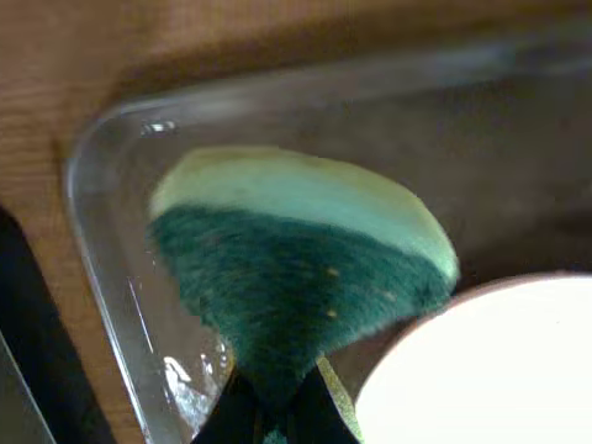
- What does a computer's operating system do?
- It manages the computer's hardware and lets other programs run on it.
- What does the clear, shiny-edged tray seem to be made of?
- Clear plastic or glass
- From where this photo was taken, how far away is the spot located at (x=526, y=369)? Give it in cm.
- Roughly 20.2 centimeters.
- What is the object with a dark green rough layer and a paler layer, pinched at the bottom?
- It looks like a scouring sponge, squeezed by the gripper.
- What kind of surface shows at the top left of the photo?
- A brown, wood-grained surface
